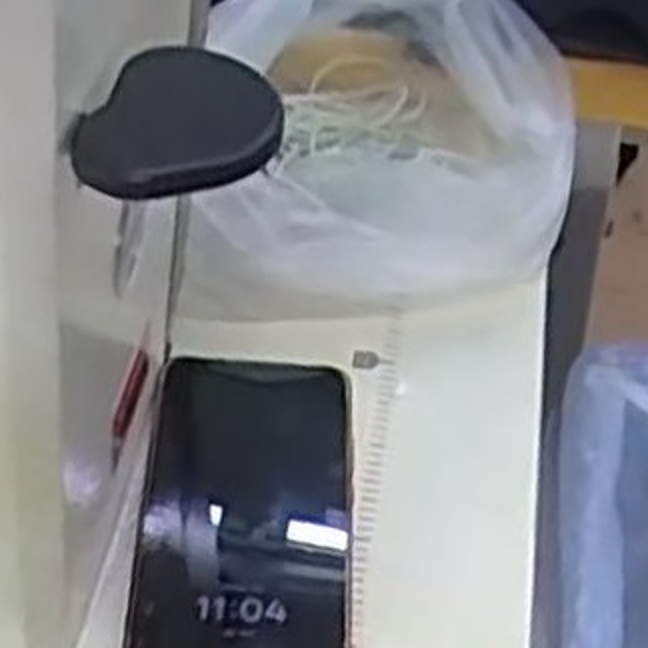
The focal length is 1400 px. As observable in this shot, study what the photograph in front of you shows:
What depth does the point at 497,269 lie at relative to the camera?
62.2 centimetres

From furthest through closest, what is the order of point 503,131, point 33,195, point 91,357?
1. point 503,131
2. point 91,357
3. point 33,195

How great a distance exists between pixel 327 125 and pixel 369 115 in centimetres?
3.0

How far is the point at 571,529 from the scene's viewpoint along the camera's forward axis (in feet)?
2.341

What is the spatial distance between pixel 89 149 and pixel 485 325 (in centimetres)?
30.3

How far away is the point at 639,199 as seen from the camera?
1769 millimetres

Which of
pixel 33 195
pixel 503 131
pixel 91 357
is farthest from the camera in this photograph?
pixel 503 131

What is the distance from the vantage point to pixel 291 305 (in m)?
0.610

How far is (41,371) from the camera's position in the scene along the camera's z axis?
1.257 ft

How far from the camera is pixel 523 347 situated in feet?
2.035

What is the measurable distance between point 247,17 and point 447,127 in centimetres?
12.3

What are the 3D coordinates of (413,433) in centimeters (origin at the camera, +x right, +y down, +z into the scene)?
(3.6, 4.4, 57.2)

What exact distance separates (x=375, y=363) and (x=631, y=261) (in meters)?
1.288

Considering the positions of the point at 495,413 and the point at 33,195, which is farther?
the point at 495,413

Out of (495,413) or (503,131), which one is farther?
(503,131)

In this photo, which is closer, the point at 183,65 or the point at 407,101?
the point at 183,65

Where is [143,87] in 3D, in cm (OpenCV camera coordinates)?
(-4.4, -5.8, 36.2)

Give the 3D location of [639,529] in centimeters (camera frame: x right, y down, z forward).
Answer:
(21.1, 13.7, 92.2)

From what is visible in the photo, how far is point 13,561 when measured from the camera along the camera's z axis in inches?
16.94

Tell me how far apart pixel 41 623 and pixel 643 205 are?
56.74 inches

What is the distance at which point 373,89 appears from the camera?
2.355 feet

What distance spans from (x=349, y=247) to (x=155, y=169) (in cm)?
25.9

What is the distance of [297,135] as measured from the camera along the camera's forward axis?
678 millimetres
